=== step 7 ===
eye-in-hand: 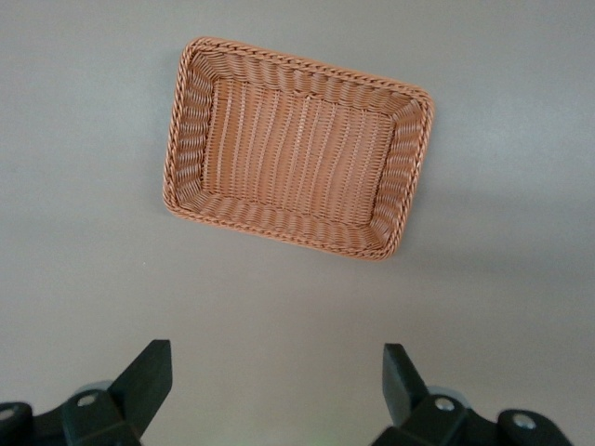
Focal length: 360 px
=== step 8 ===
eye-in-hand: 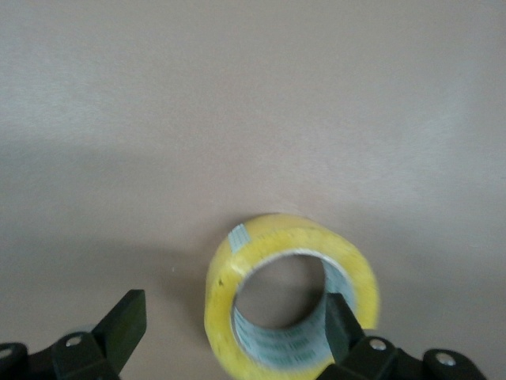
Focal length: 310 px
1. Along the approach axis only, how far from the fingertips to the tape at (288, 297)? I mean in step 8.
Roughly 67 mm.
